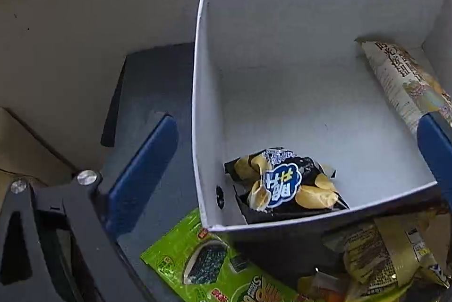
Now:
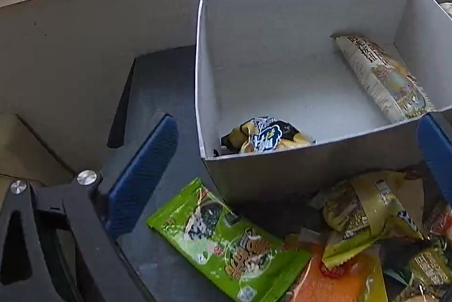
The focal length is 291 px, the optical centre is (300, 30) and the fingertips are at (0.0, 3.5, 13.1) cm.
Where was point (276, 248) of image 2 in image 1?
[289, 299]
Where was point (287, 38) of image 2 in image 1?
[305, 41]
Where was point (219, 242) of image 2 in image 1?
[224, 289]
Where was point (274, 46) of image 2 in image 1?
[289, 50]
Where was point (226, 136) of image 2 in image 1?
[231, 162]
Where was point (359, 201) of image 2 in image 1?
[388, 254]
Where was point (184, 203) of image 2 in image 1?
[183, 240]
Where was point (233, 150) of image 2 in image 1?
[239, 185]
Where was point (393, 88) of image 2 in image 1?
[427, 109]
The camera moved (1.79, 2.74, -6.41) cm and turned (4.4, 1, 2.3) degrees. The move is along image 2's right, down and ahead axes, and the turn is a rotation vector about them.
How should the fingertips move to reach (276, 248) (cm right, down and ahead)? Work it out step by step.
In image 1: (289, 299)
Lens distortion: too large to triangulate
Depth by eye ~ 19.5 cm
Right of the camera ~ -2.0 cm
Down from the camera ~ 18.4 cm
From the fingertips = (right, down, depth) - fingertips = (-2.0, 18.4, 19.5) - (0.0, 3.5, 13.1) = (-2.0, 14.9, 6.4) cm
Would the fingertips close on that exact spot? no
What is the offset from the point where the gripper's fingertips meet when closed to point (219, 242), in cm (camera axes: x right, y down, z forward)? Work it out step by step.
In image 1: (224, 289)
Lens distortion: too large to triangulate
Depth by eye ~ 20.2 cm
Right of the camera ~ -7.2 cm
Down from the camera ~ 18.9 cm
From the fingertips = (right, down, depth) - fingertips = (-7.2, 18.9, 20.2) - (0.0, 3.5, 13.1) = (-7.2, 15.4, 7.1) cm
Would the fingertips close on that exact spot? no
